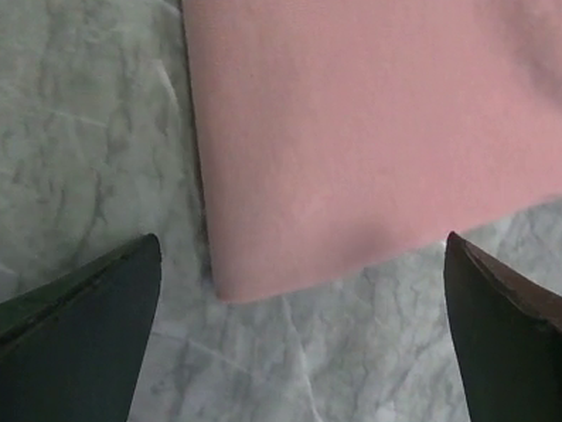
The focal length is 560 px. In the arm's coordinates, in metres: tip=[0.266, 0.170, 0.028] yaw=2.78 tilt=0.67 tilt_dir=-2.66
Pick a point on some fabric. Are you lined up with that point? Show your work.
Fabric: pixel (446, 37)
Going straight down, the gripper lands at: (277, 227)
Offset right in the picture ≈ 0.058 m
Offset up in the picture ≈ 0.049 m
Picture right, in the arm's axes = (cos(yaw), sin(yaw)) = (cos(2.78), sin(2.78)) = (-0.935, 0.354)
Picture up, in the arm's axes = (-sin(yaw), cos(yaw)) = (-0.354, -0.935)
Move = offset right × picture right + offset up × picture up = 0.058 × (-0.935, 0.354) + 0.049 × (-0.354, -0.935) = (-0.072, -0.025) m
Target = tip + move = (0.266, 0.170) + (-0.072, -0.025) = (0.194, 0.145) m
Distance to move = √((-0.072)² + (-0.025)²) = 0.076 m
Lined up (within 0.02 m)? 0.076 ≥ 0.02, so no
